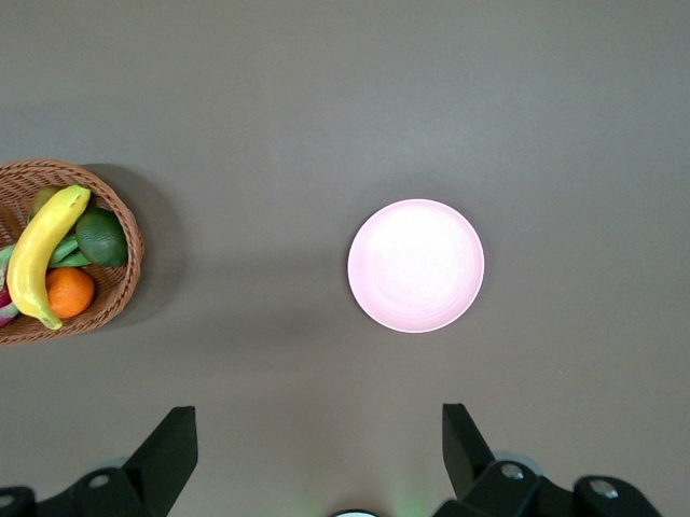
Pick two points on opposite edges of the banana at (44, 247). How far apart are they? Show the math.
Actual size ≈ 16.6 cm
Edge pixels: (30, 315), (57, 192)
Size in pixels = √((57 - 30)² + (315 - 192)²) = 126 px
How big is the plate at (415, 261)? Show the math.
Actual size ≈ 20.1 cm
Edge pixels: (347, 266), (483, 266)
Size in pixels = 483 - 347 = 136 px
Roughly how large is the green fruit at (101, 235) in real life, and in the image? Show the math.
Actual size ≈ 7.7 cm
Edge pixels: (101, 209), (101, 265)
Size in pixels = 265 - 209 = 56 px
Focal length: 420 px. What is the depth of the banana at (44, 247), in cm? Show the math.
Depth = focal length × actual size / size in pixels = 420 × 16.6 / 126 = 55.3 cm
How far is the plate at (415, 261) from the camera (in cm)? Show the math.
Depth = focal length × actual size / size in pixels = 420 × 20.1 / 136 = 62.1 cm
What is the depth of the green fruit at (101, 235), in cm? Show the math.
Depth = focal length × actual size / size in pixels = 420 × 7.7 / 56 = 57.8 cm
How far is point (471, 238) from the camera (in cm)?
61.1
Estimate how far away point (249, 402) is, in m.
0.67
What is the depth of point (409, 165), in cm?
60.9
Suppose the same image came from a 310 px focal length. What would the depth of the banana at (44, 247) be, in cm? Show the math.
Depth = focal length × actual size / size in pixels = 310 × 16.6 / 126 = 40.8 cm
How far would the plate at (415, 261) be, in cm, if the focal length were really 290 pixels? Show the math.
Depth = focal length × actual size / size in pixels = 290 × 20.1 / 136 = 42.9 cm
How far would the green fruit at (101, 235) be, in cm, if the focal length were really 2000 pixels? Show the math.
Depth = focal length × actual size / size in pixels = 2000 × 7.7 / 56 = 275.0 cm
